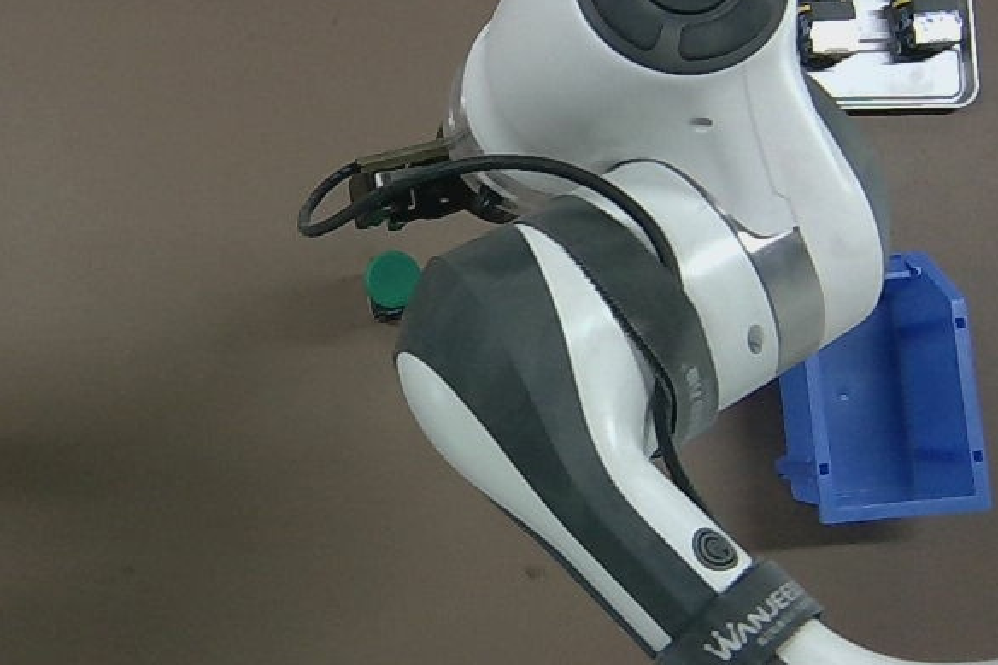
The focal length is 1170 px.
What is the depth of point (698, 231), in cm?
39.0
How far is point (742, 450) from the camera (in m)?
0.847
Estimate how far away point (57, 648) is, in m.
0.835
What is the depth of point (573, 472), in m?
0.372
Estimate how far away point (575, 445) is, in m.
0.375
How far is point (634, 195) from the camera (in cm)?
40.0
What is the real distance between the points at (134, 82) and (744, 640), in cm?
64.9
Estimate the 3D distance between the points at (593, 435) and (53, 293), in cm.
55.6
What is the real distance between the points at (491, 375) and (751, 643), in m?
0.110
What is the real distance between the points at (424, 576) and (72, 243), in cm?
35.0
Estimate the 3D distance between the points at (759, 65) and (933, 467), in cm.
55.8
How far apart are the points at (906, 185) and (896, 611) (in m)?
0.310
